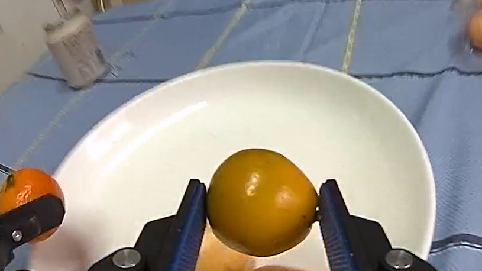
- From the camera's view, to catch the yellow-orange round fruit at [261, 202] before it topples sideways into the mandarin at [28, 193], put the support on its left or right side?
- left
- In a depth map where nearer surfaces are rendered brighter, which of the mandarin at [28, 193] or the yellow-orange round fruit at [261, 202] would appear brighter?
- the yellow-orange round fruit
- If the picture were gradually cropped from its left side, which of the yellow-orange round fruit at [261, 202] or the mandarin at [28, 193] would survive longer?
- the yellow-orange round fruit
